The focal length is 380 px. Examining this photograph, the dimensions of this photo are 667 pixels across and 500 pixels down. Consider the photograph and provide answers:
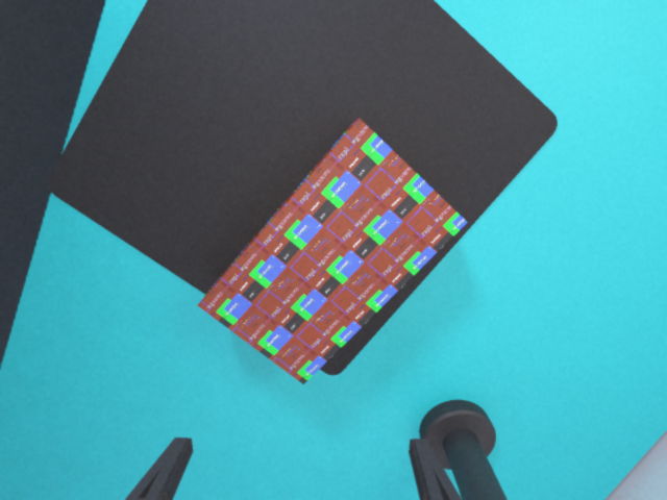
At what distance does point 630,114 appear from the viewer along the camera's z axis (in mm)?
377

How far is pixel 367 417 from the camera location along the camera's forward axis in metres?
0.475

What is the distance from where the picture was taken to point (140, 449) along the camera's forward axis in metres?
0.485

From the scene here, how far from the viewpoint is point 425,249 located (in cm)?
34.4

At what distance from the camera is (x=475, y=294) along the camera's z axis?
430 mm

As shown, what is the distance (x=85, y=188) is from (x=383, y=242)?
1.006ft

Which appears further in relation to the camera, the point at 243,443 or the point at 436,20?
the point at 243,443

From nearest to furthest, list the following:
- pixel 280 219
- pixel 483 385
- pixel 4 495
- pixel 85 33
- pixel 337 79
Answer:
1. pixel 280 219
2. pixel 337 79
3. pixel 483 385
4. pixel 4 495
5. pixel 85 33

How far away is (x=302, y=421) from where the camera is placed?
1.561 feet

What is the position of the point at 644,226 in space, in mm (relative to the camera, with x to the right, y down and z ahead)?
(336, -25, 410)

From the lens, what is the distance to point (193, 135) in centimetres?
37.5

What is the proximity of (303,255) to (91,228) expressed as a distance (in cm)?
23.9

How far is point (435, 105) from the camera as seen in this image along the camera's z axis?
1.215 feet

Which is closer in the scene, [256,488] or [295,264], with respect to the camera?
[295,264]

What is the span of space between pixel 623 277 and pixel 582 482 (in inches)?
11.57

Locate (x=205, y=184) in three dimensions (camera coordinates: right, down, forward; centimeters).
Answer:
(-13.1, -6.7, 38.9)

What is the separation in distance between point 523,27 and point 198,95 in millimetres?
313

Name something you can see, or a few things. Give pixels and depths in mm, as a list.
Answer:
- box [332, 254]: 344 mm
